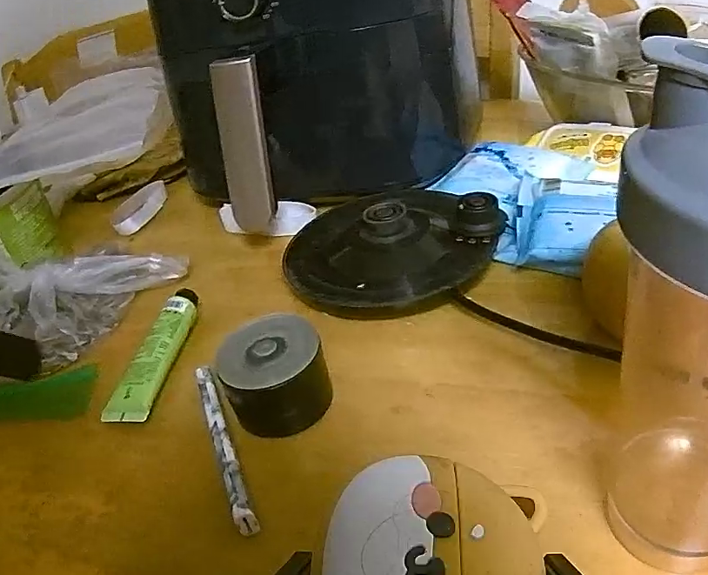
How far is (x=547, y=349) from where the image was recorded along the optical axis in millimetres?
298

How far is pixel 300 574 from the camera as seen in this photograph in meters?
0.117

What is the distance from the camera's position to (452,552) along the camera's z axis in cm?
10.6

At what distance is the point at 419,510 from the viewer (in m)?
0.111

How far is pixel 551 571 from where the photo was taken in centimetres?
11.5

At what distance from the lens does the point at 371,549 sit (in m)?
0.108
